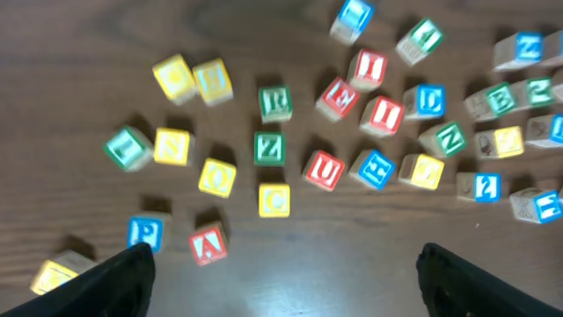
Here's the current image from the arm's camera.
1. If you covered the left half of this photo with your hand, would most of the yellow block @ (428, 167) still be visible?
Yes.
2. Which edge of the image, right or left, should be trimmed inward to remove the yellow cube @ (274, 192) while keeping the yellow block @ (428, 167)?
Left.
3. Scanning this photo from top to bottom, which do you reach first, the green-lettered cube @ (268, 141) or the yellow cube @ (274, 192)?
The green-lettered cube.
